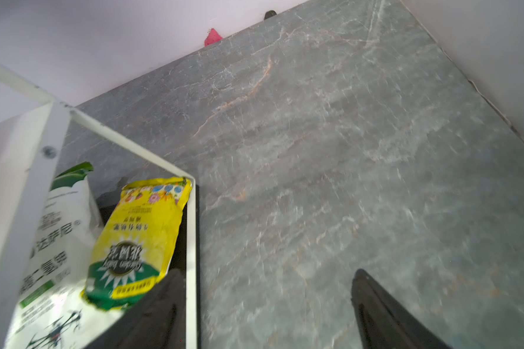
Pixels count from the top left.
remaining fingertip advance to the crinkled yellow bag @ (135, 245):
4in.
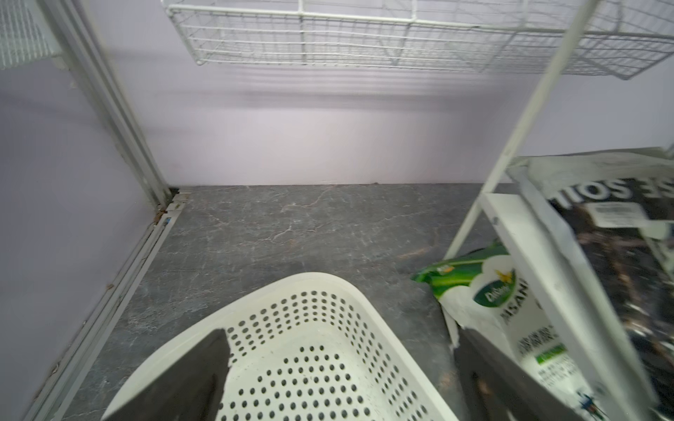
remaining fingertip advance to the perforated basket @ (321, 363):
4in.
